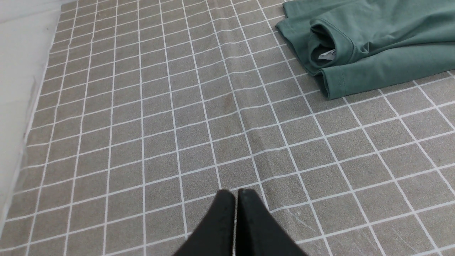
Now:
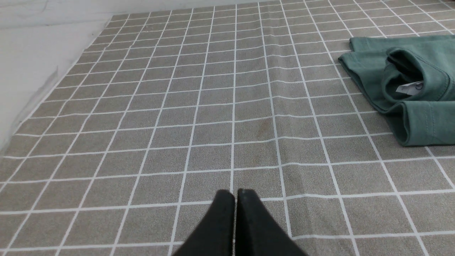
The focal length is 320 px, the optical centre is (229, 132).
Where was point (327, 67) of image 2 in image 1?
[268, 36]
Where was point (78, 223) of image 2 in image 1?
[111, 204]
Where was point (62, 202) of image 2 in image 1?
[93, 192]
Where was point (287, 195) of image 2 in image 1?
[253, 153]
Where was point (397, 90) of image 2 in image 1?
[319, 57]
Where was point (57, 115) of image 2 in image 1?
[54, 121]
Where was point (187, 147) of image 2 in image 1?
[173, 130]
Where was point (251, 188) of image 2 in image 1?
[227, 153]
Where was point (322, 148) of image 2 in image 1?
[272, 112]
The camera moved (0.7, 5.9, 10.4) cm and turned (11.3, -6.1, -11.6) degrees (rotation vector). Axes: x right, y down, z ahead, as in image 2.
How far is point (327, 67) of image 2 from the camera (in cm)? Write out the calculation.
In image 1: (268, 36)
Lens distortion: small
Corrected for the turn = (268, 36) rotated by (-11.3, 6.1, 11.6) degrees = (313, 113)
Parallax in y = 113 - 67 = 46 px
Pixels from centre = 113 - 132 = -19 px
Depth = (focal length · move down - pixels from centre · move ahead) / parallax = (320 · 5.9 - (-19) · 10.4) / 46 = (1888 - (-197.6)) / 46 = 2085.6 / 46 = 45.3 cm
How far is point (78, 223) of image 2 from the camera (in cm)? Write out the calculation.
In image 1: (111, 204)
Lens distortion: small
Corrected for the turn = (111, 204) rotated by (-11.3, 6.1, 11.6) degrees = (124, 247)
Parallax in x = 124 - 78 = 46 px
Pixels from centre = 124 - 229 = -105 px
Depth = (focal length · move right - pixels from centre · move ahead) / parallax = (320 · 0.7 - (-105) · 10.4) / 46 = (224 - (-1092)) / 46 = 1316 / 46 = 28.6 cm
